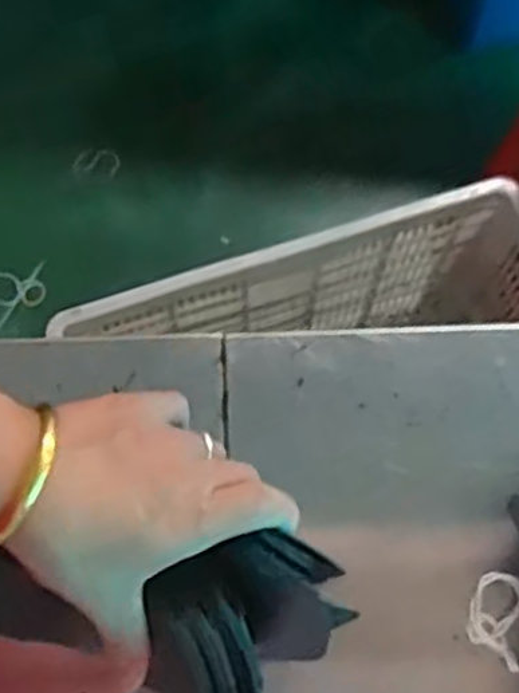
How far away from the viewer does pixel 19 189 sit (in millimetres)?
1454

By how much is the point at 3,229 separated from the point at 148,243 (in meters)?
0.222

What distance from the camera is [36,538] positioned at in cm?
35.8

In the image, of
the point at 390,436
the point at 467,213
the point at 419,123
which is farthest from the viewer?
the point at 419,123

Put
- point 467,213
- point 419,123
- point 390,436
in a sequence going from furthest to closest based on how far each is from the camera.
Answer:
1. point 419,123
2. point 467,213
3. point 390,436

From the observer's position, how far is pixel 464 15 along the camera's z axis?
1469 millimetres

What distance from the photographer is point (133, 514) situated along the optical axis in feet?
1.216

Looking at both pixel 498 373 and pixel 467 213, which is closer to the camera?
pixel 498 373

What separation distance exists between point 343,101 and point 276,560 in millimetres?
1303

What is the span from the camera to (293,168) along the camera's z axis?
1.681 m

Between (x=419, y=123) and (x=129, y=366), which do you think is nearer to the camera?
(x=129, y=366)

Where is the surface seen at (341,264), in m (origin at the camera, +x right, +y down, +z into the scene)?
(0.104, -0.101, 1.185)

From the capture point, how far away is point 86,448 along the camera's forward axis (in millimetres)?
373

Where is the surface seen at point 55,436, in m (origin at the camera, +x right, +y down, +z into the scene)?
(-0.082, 0.037, 0.367)

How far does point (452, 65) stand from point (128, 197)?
1.855 ft

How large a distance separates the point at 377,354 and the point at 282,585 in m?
0.157

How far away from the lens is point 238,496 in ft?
1.320

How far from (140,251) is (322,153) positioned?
426 mm

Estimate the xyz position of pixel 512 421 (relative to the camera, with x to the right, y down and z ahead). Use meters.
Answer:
(0.140, 0.042, 0.503)

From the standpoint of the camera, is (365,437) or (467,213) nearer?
(365,437)

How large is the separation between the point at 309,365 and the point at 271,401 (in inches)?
1.16

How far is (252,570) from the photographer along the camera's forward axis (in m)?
0.404

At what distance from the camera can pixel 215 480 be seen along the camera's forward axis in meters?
0.402
